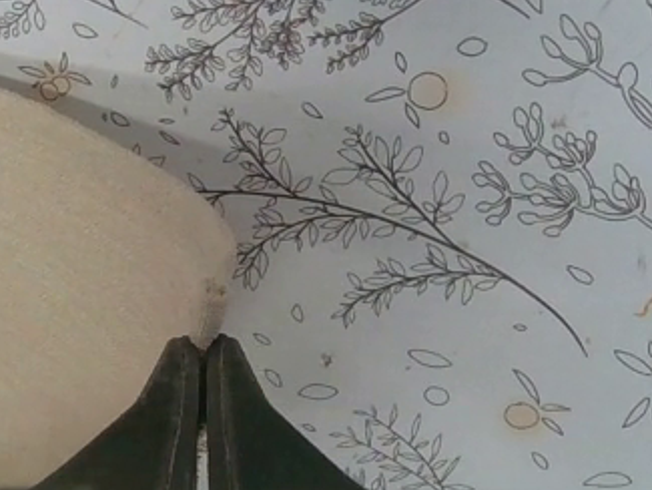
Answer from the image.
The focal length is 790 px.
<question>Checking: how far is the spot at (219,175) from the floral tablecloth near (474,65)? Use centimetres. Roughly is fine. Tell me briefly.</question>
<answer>Around 7 cm.</answer>
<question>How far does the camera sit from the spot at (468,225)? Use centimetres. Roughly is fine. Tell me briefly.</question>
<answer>Estimated at 20 cm.</answer>
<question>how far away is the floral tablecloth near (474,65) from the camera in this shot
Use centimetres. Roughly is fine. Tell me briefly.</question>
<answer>It's 19 cm away.</answer>
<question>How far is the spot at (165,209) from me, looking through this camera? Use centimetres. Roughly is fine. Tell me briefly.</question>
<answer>Somewhere near 20 cm.</answer>
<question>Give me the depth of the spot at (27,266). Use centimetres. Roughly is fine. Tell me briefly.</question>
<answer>Its depth is about 21 cm.</answer>
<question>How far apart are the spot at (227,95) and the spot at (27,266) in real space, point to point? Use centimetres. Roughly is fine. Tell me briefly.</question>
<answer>Best guess: 8 cm.</answer>
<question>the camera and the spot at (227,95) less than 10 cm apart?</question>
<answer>no</answer>
